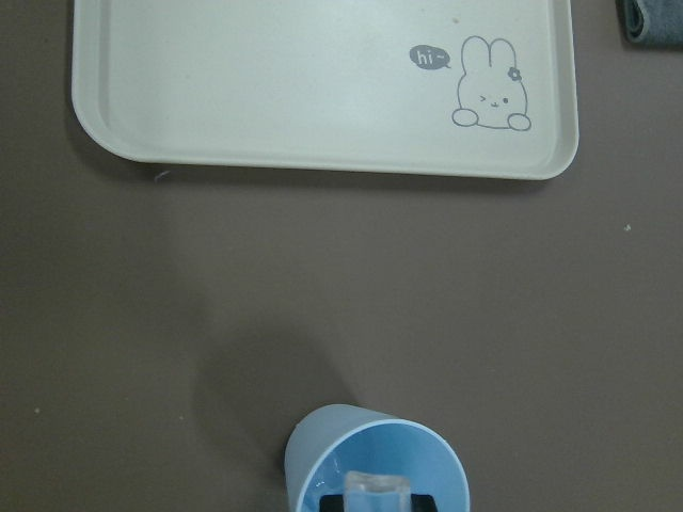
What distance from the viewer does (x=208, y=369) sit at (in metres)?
0.265

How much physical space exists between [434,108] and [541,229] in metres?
0.109

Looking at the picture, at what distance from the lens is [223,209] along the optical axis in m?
0.274

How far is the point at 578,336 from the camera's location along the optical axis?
33.6cm

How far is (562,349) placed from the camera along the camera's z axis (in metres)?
0.332

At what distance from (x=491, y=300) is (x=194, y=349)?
184mm

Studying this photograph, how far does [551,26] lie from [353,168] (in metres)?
0.189

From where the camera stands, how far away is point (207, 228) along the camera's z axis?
27.1 cm

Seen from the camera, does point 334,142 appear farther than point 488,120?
No

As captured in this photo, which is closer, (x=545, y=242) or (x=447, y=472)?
(x=447, y=472)

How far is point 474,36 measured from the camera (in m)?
0.329

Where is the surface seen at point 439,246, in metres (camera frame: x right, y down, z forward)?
(0.061, -0.008, 0.311)

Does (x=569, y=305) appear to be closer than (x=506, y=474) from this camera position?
No

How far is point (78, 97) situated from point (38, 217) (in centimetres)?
6.4

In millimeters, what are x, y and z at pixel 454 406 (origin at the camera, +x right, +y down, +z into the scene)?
(69, 91, 305)

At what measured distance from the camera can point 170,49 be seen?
0.271 meters

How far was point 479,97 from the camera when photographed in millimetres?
326

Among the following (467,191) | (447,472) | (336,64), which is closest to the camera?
(447,472)

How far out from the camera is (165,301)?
0.859 feet

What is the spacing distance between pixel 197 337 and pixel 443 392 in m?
0.150

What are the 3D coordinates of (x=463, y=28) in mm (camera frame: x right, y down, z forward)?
(80, -152, 327)

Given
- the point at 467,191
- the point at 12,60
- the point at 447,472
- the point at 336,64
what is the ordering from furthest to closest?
the point at 467,191
the point at 336,64
the point at 12,60
the point at 447,472

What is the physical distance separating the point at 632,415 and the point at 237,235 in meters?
0.295
